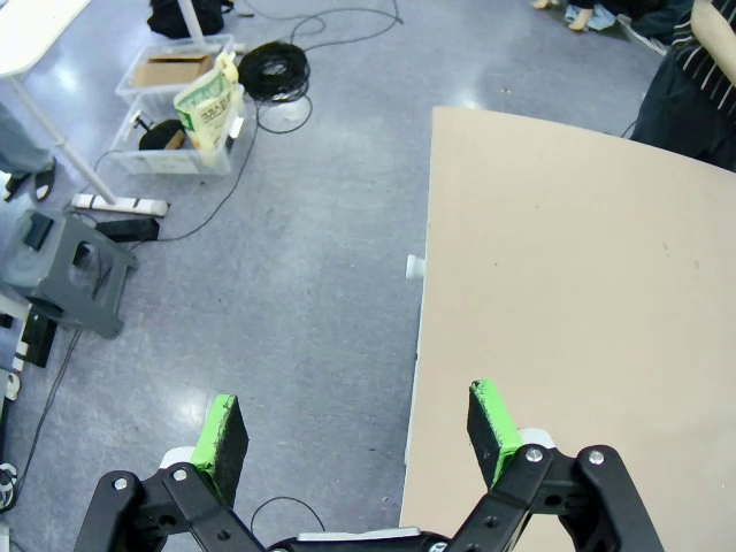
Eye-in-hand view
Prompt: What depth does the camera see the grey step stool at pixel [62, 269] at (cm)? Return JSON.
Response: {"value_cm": 110.2}

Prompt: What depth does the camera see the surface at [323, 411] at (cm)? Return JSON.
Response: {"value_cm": 132.4}

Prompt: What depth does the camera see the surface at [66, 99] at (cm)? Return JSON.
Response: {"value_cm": 198.9}

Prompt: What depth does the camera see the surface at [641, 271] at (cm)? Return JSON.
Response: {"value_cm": 43.3}

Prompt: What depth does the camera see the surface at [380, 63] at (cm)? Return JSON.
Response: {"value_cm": 185.2}

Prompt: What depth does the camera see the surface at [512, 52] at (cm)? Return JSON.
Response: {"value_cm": 186.9}

